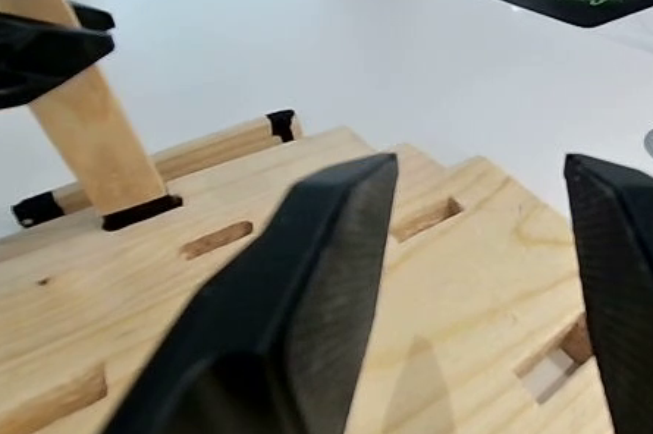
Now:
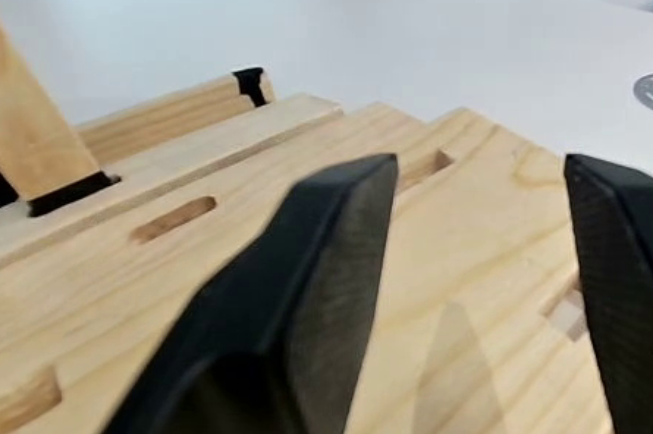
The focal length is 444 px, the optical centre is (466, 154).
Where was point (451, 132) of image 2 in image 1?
[465, 180]
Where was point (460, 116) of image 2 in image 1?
[476, 165]
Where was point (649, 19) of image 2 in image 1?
out of view
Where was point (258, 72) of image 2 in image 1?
[290, 114]
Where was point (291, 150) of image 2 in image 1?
hidden
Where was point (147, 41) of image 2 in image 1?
[187, 72]
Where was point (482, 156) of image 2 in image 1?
[493, 212]
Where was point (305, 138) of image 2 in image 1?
hidden
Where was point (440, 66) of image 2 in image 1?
[459, 108]
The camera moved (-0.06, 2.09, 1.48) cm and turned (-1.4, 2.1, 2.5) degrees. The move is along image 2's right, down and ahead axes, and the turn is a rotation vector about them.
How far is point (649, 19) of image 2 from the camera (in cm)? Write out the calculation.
In image 1: out of view, so can't triangulate
Depth by eye ≈ 40.0 cm
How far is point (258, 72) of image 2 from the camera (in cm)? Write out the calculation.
In image 1: (290, 114)
Lens distortion: small
Corrected for the turn = (290, 114) rotated by (1.4, -2.1, -2.5) degrees = (269, 111)
Shift in y = 111 - 72 = 39 px
Pixels from centre = 111 - 154 = -43 px
Depth = (focal length * move down - pixels from centre * move ahead) / shift = (444 * 2.09 - (-43) * 1.48) / 39 = (927.96 - (-63.64)) / 39 = 991.6 / 39 = 25.4 cm
